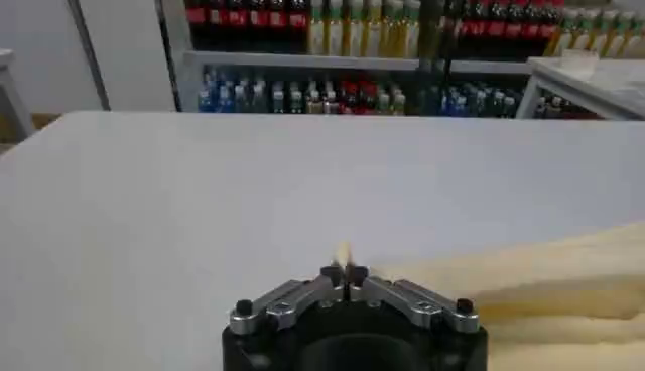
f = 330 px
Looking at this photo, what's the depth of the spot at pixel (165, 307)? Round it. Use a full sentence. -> The spot at pixel (165, 307) sits 25 cm from the camera.
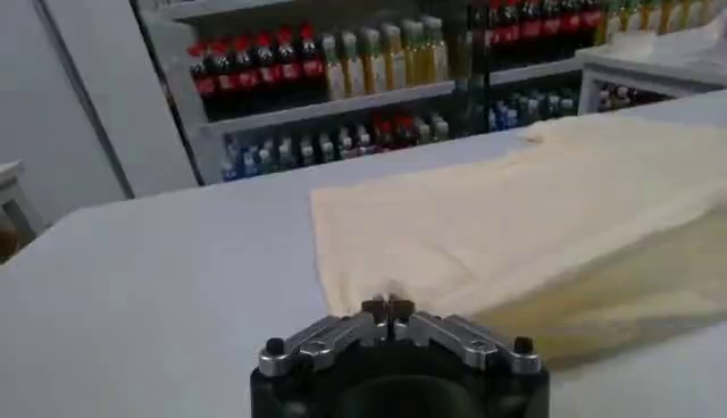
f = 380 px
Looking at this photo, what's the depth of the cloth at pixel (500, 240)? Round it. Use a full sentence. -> The cloth at pixel (500, 240) sits 35 cm from the camera.
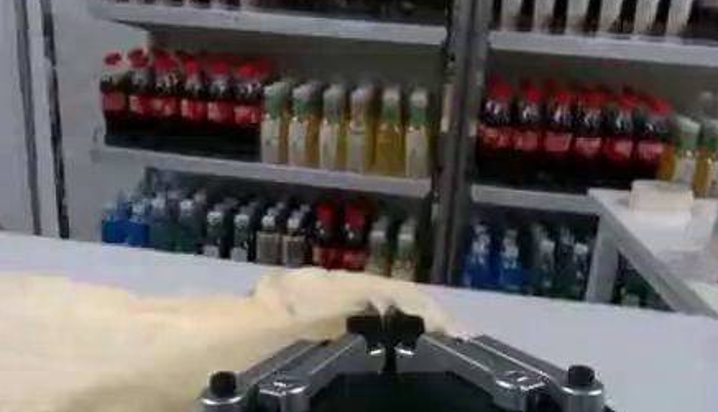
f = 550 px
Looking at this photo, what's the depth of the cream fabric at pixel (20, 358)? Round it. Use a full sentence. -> The cream fabric at pixel (20, 358) sits 41 cm from the camera.
